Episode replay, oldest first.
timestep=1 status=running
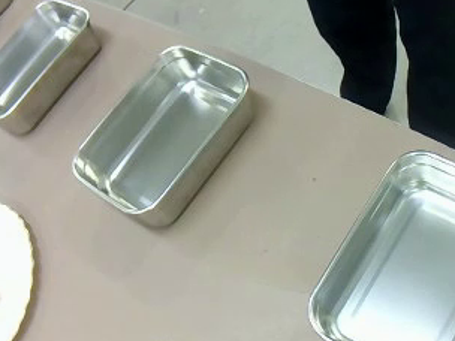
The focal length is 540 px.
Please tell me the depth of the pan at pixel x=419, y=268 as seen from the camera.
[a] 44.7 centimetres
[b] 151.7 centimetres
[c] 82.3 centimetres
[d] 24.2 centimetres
a
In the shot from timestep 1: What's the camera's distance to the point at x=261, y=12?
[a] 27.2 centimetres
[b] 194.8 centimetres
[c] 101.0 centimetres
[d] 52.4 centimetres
b
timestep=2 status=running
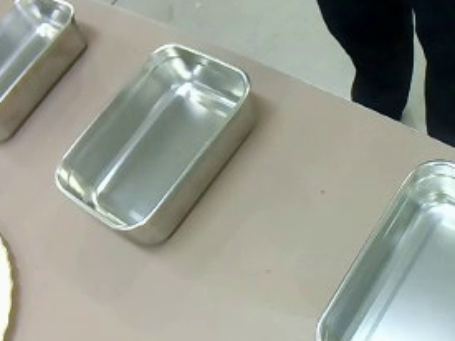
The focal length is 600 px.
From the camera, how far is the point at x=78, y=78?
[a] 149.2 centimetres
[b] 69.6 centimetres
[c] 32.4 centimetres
b
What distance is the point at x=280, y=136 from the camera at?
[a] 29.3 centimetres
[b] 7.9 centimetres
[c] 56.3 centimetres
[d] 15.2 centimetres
c
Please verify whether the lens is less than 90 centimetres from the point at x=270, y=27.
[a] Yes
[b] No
b
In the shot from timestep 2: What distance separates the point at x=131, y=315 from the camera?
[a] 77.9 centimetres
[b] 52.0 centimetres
b
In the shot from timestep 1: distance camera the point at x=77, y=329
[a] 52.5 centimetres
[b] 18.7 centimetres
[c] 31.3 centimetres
a
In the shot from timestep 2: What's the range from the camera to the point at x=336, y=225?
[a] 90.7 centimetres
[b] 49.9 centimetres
b
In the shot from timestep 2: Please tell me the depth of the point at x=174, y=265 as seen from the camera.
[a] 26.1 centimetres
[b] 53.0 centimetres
b
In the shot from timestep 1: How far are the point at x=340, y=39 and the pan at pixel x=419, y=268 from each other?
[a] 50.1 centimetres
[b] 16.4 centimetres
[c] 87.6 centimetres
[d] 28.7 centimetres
c
